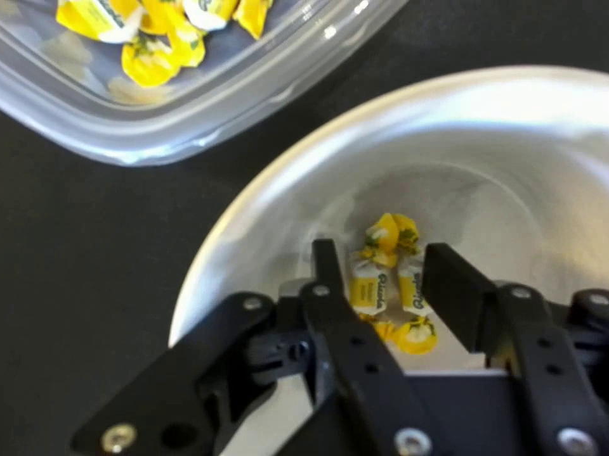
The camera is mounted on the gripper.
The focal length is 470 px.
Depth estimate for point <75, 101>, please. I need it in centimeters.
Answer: 13 cm, roughly.
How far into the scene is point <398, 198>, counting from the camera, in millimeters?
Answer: Its depth is about 177 mm.
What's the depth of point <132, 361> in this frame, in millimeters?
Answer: About 210 mm.
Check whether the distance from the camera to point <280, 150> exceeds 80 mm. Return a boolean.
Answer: True
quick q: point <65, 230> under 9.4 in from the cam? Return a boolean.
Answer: True
